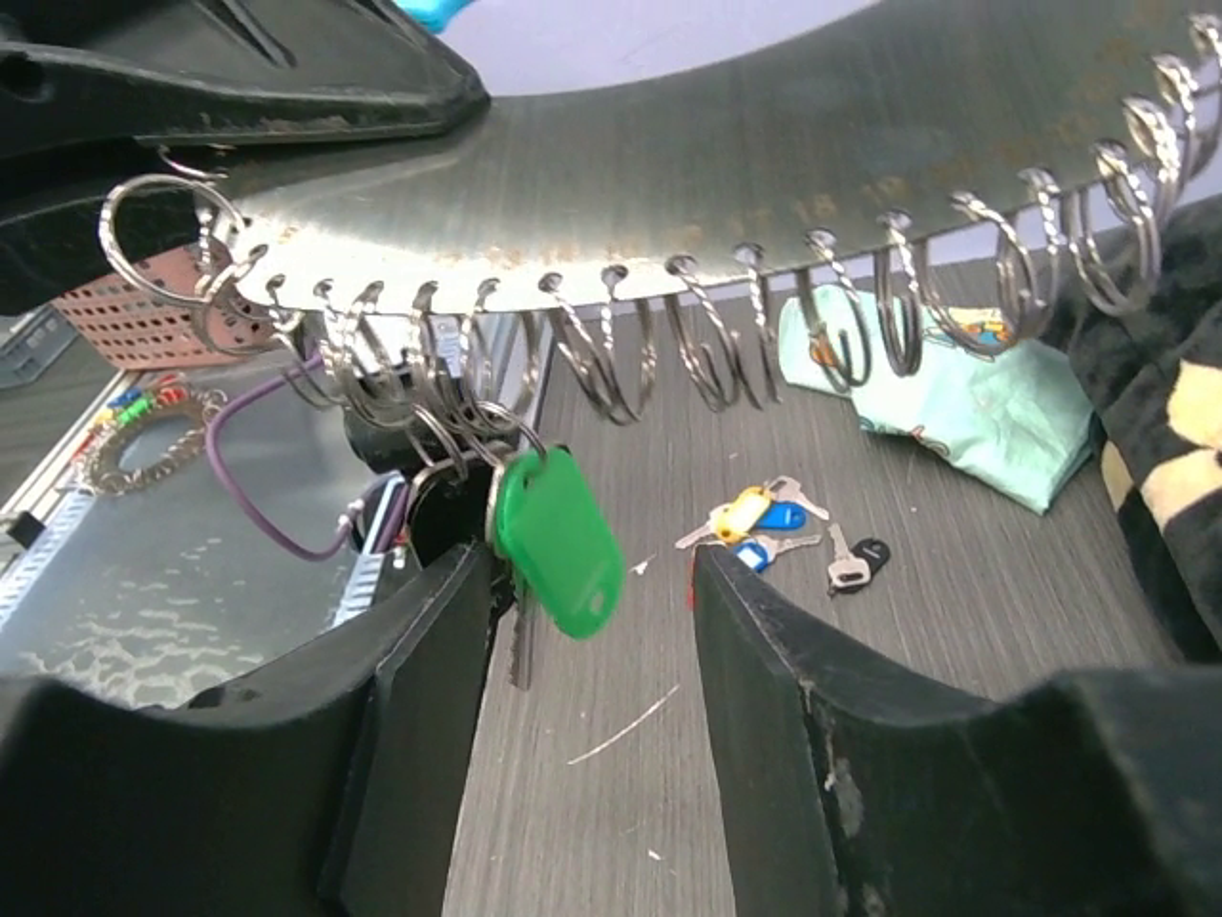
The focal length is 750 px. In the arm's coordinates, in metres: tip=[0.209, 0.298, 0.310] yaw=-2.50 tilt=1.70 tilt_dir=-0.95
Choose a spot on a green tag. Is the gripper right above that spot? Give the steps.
Green tag: at (564, 533)
Spot straight below the gripper: (589, 556)
Gap right in the image ≈ -0.002 m
Gap up in the image ≈ -0.003 m
Image right, in the arm's axes = (cos(yaw), sin(yaw)) = (cos(-2.50), sin(-2.50)) = (-0.801, -0.598)
Image up, in the arm's axes = (-sin(yaw), cos(yaw)) = (0.598, -0.801)
Move = gap right × image right + gap up × image up = -0.002 × (-0.801, -0.598) + (-0.003) × (0.598, -0.801) = (0.000, 0.004) m
New position = tip + move = (0.209, 0.298) + (0.000, 0.004) = (0.209, 0.302) m
Length of the move = √(0.000² + 0.004²) = 0.004 m
Lined up (within 0.02 m)? 0.004 < 0.02, so yes
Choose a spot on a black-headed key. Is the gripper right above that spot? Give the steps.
Black-headed key: at (863, 551)
Spot straight below the gripper: (589, 556)
Gap right in the image ≈ 0.121 m
Gap up in the image ≈ 0.227 m
Image right, in the arm's axes = (cos(yaw), sin(yaw)) = (cos(-2.50), sin(-2.50)) = (-0.801, -0.598)
Image up, in the arm's axes = (-sin(yaw), cos(yaw)) = (0.598, -0.801)
Move = gap right × image right + gap up × image up = 0.121 × (-0.801, -0.598) + 0.227 × (0.598, -0.801) = (0.039, -0.254) m
New position = tip + move = (0.209, 0.298) + (0.039, -0.254) = (0.248, 0.044) m
Length of the move = √(0.039² + (-0.254)²) = 0.257 m
Lined up (within 0.02 m)? 0.257 ≥ 0.02, so no
